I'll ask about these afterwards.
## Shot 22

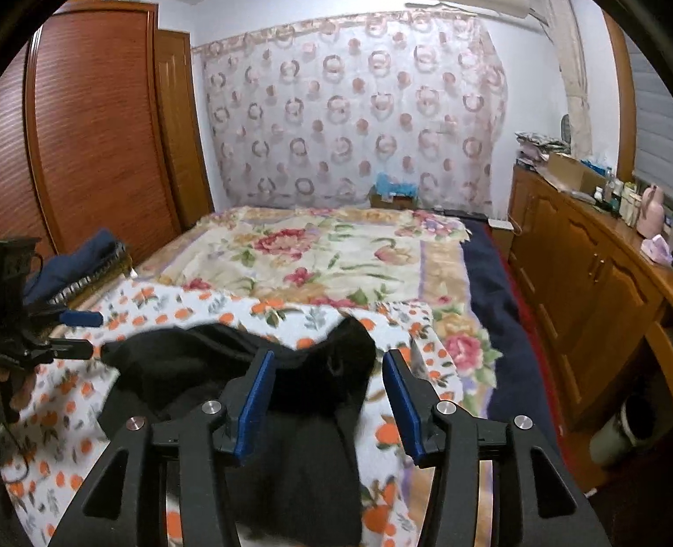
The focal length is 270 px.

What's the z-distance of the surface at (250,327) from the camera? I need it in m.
Maybe 0.30 m.

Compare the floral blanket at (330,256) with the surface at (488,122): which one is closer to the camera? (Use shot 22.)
That's the floral blanket at (330,256).

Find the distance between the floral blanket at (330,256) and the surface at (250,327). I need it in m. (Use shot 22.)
I'd say 0.68 m.

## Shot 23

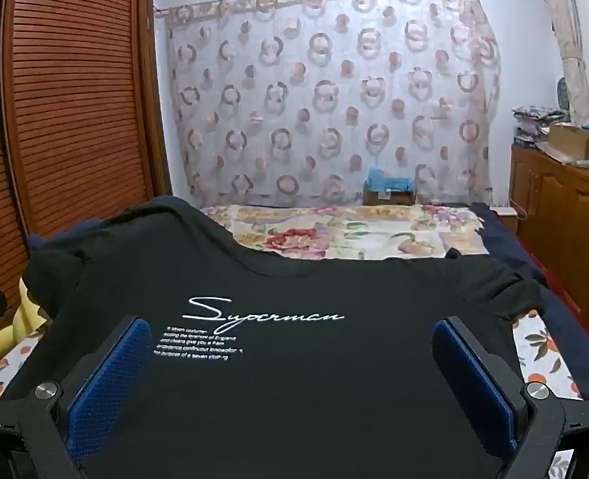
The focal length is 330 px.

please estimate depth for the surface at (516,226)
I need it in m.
Approximately 1.82 m.

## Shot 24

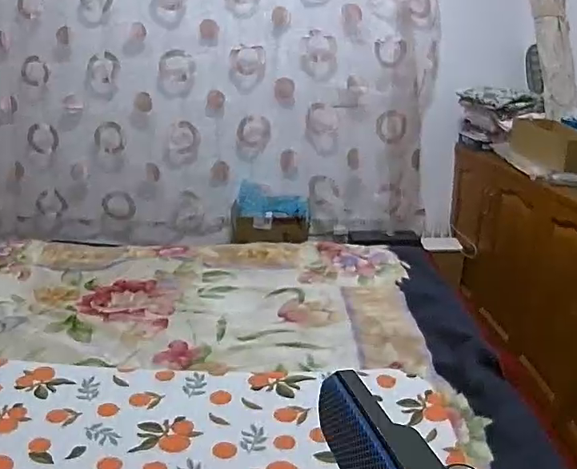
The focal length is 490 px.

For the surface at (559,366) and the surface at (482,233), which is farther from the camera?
The surface at (482,233), by depth.

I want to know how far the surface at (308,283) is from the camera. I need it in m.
Its depth is about 1.29 m.

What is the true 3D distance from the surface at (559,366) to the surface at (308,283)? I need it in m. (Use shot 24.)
My estimate is 0.87 m.

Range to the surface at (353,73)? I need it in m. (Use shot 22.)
It's 1.45 m away.

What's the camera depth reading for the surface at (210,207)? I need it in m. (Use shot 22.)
About 2.13 m from the camera.

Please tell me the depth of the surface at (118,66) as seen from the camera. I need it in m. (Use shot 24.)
Roughly 1.91 m from the viewpoint.

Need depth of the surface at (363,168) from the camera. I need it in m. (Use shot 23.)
It's roughly 2.08 m from the lens.

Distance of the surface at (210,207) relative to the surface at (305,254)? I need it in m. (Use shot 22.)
I'd say 1.58 m.

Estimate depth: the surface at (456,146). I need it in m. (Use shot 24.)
Looks like 2.16 m.

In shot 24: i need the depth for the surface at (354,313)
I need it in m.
I'd say 1.16 m.

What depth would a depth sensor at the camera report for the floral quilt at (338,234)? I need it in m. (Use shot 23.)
The depth is 1.28 m.

